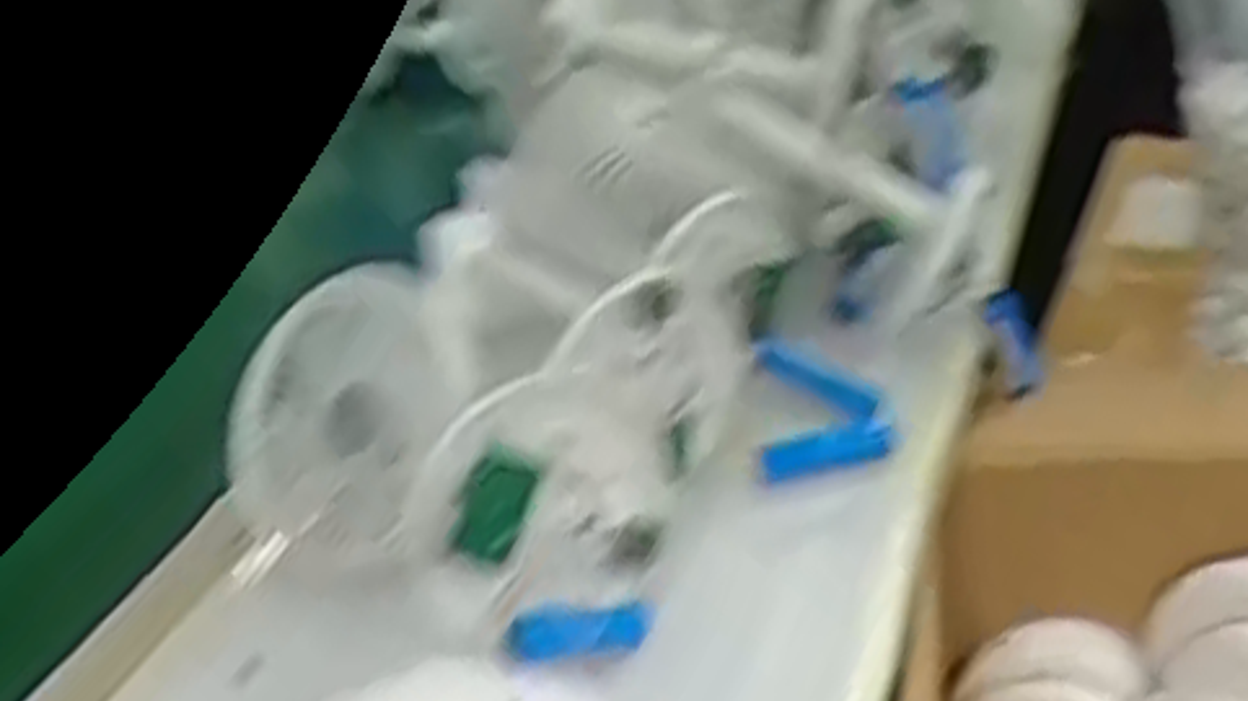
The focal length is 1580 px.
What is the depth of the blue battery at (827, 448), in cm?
74.6
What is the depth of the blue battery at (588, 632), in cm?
61.7
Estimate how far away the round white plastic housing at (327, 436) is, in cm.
70.2
